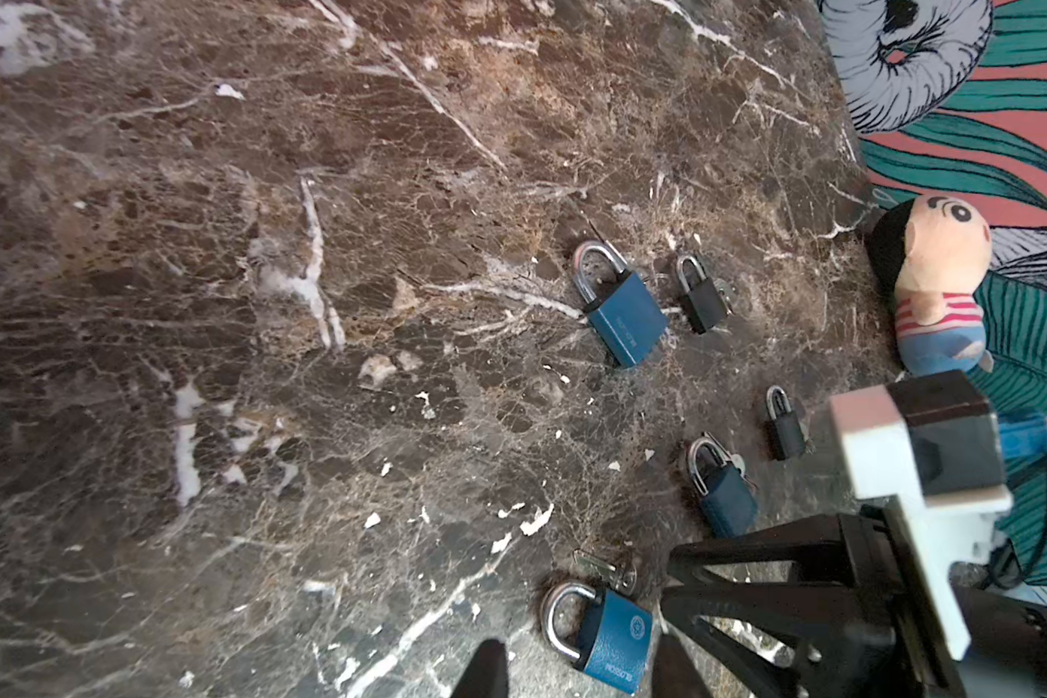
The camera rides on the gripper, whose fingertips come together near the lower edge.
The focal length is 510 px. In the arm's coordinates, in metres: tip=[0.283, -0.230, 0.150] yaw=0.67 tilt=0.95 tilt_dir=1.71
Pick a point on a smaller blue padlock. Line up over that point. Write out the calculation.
Smaller blue padlock: at (725, 499)
Spot straight below the gripper: (365, 603)
Offset right in the picture ≈ 0.207 m
Offset up in the picture ≈ 0.045 m
Picture right, in the arm's axes = (cos(yaw), sin(yaw)) = (cos(0.67), sin(0.67)) = (0.784, 0.621)
Picture up, in the arm's axes = (-sin(yaw), cos(yaw)) = (-0.621, 0.784)
Move = offset right * picture right + offset up * picture up = 0.207 * (0.784, 0.621) + 0.045 * (-0.621, 0.784) = (0.134, 0.164) m
Target = tip + move = (0.283, -0.230) + (0.134, 0.164) = (0.417, -0.066) m
Distance to move = sqrt(0.134^2 + 0.164^2) = 0.212 m
Lined up before moving (within 0.02 m)? 0.212 >= 0.02, so no
